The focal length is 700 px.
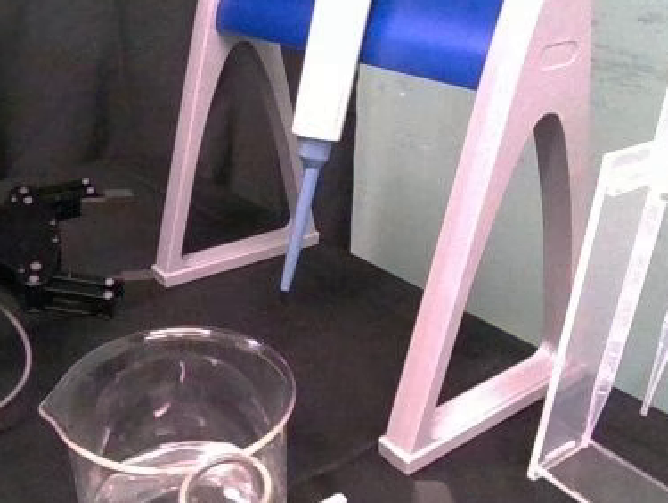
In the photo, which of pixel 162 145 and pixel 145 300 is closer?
pixel 145 300

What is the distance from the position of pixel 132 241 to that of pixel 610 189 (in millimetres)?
460

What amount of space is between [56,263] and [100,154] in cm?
51.3

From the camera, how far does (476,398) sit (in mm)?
447

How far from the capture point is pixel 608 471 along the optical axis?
404 mm

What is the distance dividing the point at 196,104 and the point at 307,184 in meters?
0.16

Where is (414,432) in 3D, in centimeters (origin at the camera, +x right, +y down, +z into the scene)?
(4.4, 10.2, 39.4)

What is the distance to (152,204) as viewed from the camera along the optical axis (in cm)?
74.6

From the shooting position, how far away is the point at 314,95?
41.4 cm

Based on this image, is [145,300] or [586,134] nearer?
[586,134]

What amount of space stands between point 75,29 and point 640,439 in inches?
27.66

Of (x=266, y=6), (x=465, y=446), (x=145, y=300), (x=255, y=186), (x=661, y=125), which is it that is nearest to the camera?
(x=661, y=125)

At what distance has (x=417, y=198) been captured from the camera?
3.250 ft

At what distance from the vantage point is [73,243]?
65.2 cm

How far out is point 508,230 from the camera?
893 millimetres

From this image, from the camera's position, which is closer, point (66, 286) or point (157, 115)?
point (66, 286)

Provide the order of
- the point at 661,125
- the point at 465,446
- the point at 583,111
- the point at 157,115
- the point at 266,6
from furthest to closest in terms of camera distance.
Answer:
the point at 157,115 → the point at 266,6 → the point at 465,446 → the point at 583,111 → the point at 661,125

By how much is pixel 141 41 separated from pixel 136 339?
24.85 inches

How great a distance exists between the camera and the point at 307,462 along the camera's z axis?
404 mm

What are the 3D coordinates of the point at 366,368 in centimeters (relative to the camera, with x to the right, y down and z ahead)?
(2.2, 8.2, 49.4)

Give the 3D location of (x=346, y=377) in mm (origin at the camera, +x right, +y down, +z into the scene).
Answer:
(8, 87, 484)

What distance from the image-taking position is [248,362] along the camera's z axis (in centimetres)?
30.0

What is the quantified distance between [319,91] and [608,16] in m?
0.44
